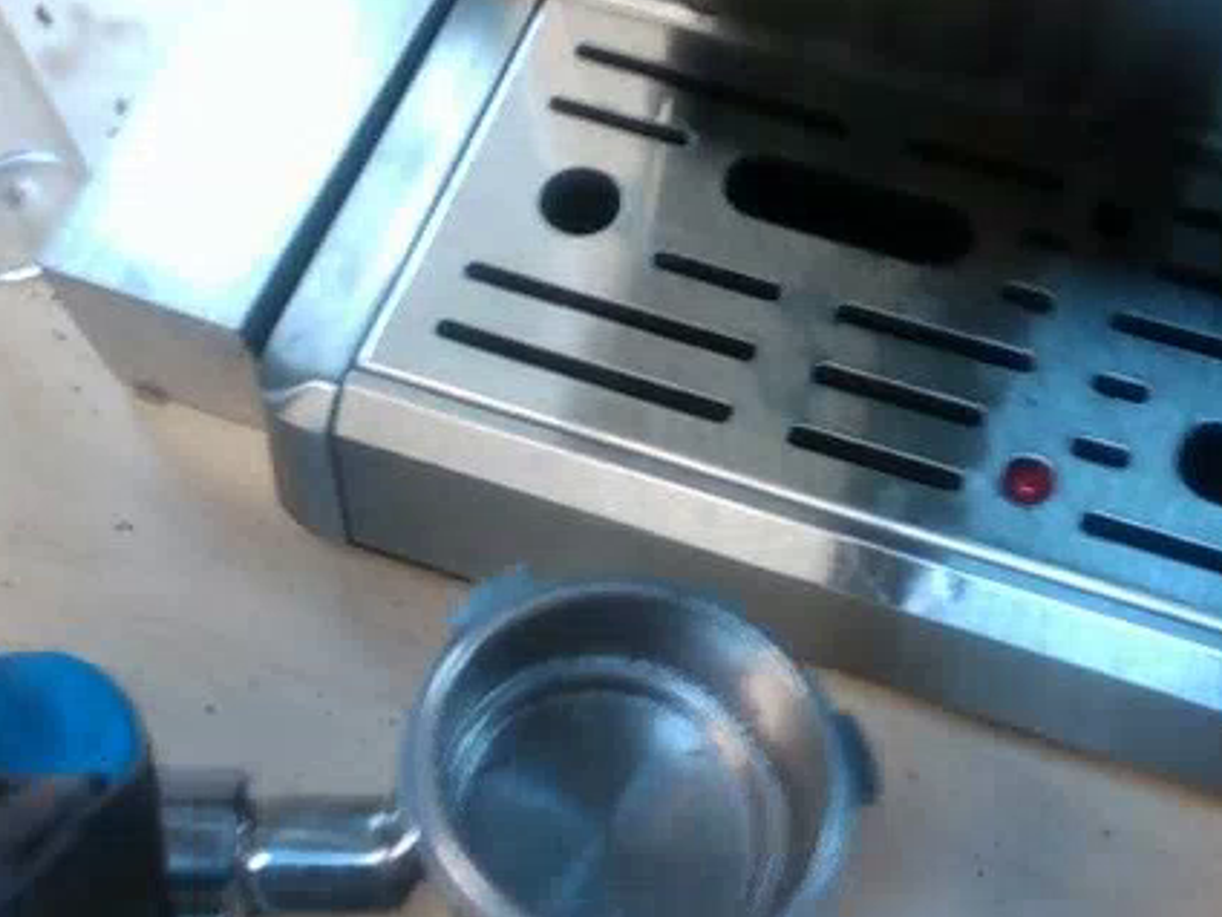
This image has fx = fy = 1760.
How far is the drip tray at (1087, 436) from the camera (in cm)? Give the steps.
Physical span ≈ 13.0 cm
Edge pixels: (954, 706), (1133, 142)
Span in the image = √((1133 − 954)² + (706 − 142)²) = 592 px
Depth = focal length × physical span ÷ span in the image = 1760 × 13.0 ÷ 592 = 38.6 cm
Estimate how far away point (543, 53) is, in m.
0.405
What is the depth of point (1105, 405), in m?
0.358
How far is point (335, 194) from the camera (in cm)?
39.5
